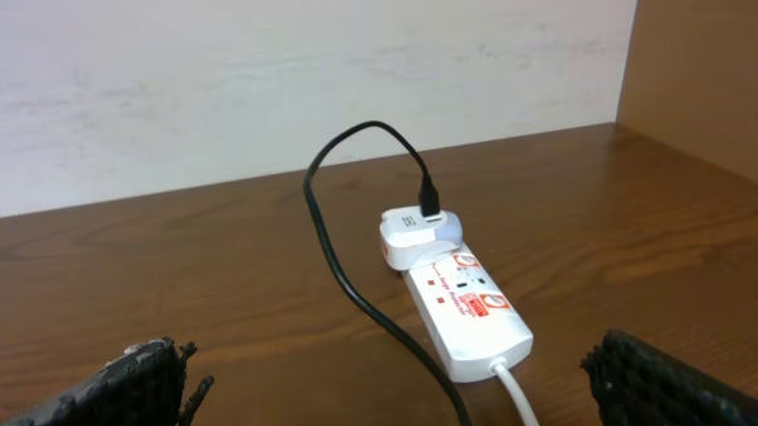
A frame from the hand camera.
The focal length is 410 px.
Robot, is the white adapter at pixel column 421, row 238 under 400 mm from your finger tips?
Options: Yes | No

Yes

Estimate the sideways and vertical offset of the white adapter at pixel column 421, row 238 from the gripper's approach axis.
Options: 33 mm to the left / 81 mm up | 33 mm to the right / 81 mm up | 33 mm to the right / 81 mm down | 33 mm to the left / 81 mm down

33 mm to the right / 81 mm down

